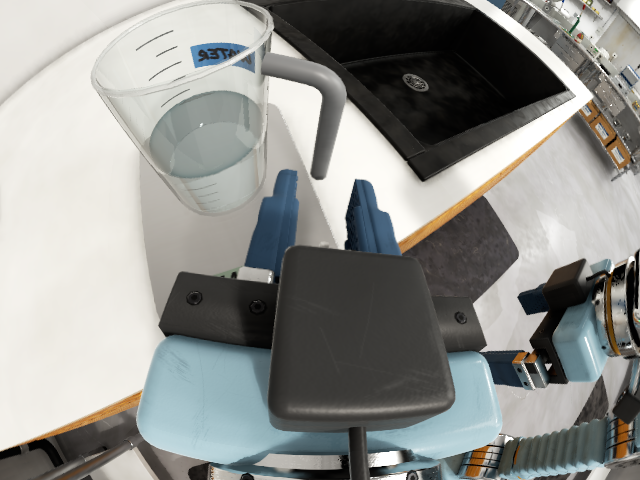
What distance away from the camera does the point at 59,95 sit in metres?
0.292

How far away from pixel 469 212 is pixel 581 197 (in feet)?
5.519

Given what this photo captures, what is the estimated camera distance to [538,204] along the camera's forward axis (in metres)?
1.534

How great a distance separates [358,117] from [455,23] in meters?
0.896

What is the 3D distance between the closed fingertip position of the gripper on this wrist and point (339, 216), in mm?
109

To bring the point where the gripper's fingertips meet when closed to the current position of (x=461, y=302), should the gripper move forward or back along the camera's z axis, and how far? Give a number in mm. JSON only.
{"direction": "back", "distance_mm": 77}

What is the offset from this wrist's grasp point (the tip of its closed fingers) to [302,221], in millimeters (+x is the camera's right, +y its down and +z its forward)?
(-17, 10, 82)

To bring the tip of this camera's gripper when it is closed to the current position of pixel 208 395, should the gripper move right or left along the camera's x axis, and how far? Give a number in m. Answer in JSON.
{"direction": "left", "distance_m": 0.026}

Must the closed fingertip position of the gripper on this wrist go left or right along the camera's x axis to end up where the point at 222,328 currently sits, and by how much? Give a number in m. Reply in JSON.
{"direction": "left", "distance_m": 0.026}

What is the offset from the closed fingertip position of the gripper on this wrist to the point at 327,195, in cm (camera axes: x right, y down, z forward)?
(0.6, -1.8, 11.4)

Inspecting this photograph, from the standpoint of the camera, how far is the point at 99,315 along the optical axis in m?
0.198

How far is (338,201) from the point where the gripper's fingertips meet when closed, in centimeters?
11.5

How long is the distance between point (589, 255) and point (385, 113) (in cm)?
250.2

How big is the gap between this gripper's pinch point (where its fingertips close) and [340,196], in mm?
119

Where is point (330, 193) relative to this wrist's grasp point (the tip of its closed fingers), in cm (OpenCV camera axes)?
(0.9, -2.1, 11.6)

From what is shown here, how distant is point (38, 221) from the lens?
21.5 centimetres

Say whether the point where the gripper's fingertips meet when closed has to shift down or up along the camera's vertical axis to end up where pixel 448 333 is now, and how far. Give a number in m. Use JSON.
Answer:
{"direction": "down", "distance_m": 0.054}

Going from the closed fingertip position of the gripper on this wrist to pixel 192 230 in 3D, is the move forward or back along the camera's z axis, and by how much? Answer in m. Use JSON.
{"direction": "forward", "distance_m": 0.066}

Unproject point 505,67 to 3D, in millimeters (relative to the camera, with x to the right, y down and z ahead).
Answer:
(712, -662, 715)

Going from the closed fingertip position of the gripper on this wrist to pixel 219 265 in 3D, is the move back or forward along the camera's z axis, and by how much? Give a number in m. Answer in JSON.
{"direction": "forward", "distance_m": 0.059}
